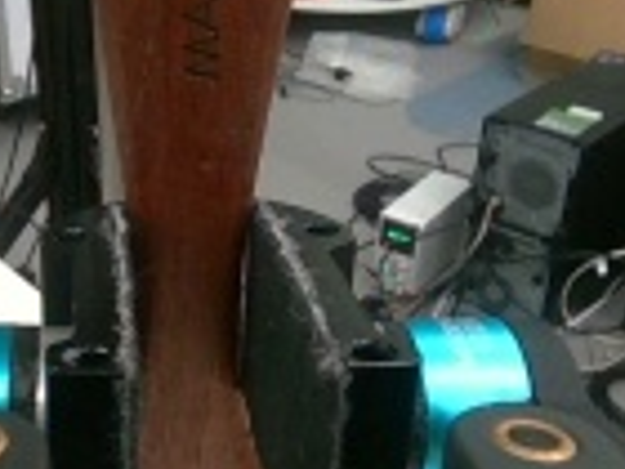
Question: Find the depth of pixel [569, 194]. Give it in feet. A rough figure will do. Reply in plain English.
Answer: It's about 5 feet away.

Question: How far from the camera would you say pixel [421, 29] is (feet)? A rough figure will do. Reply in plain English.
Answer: Somewhere near 10 feet.

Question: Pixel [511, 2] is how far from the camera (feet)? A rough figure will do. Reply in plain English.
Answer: 11 feet.

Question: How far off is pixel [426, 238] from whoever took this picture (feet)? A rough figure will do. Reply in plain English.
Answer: It's roughly 6 feet from the lens.

